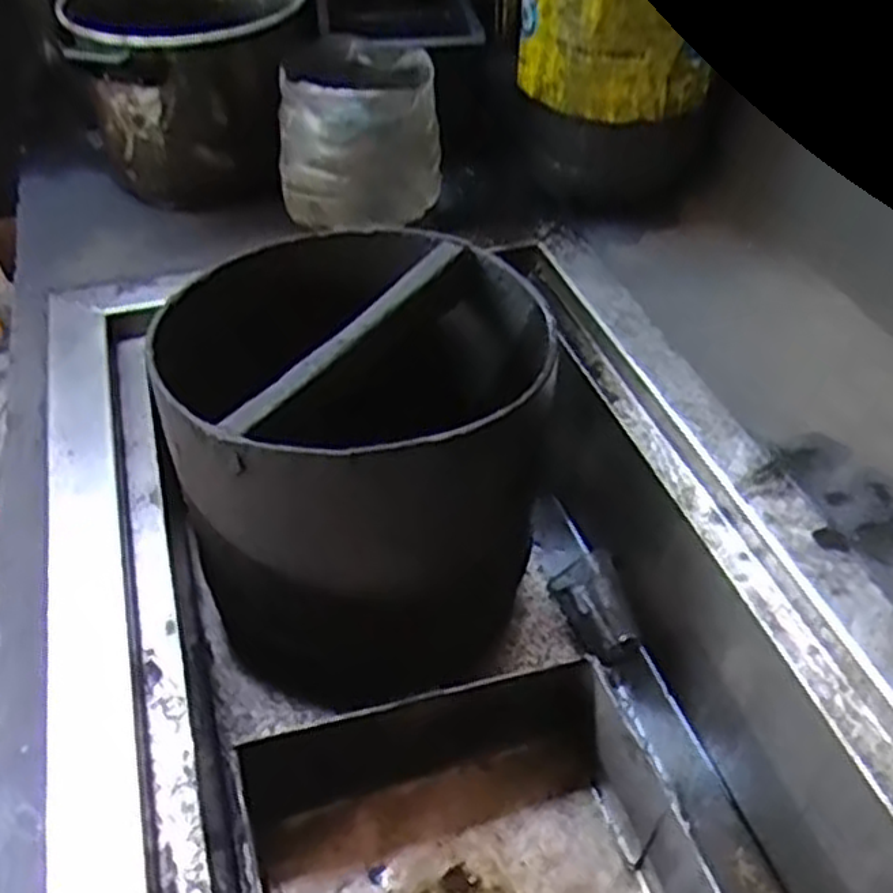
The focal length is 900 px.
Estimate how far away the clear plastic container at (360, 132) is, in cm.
91.8
